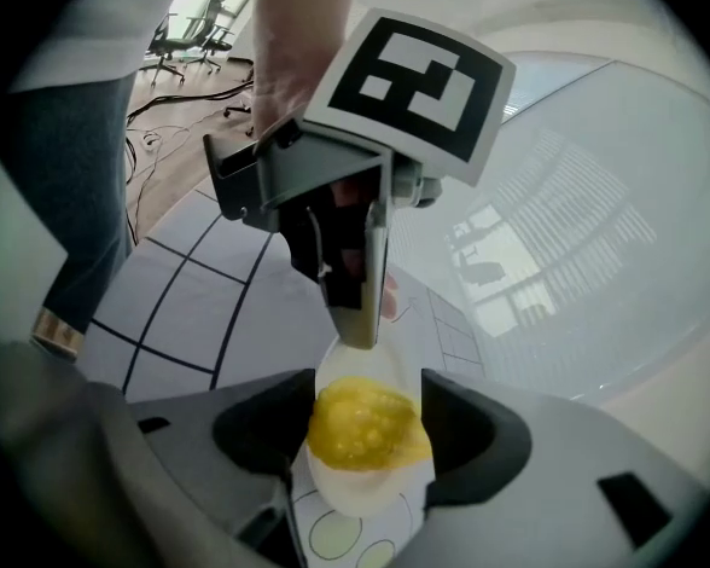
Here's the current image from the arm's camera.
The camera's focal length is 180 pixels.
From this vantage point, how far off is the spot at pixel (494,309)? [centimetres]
42.6 cm.
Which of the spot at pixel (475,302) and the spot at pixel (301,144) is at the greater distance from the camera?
The spot at pixel (475,302).
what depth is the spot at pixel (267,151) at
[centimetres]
7.5 cm.
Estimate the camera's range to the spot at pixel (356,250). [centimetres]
10.4 cm.
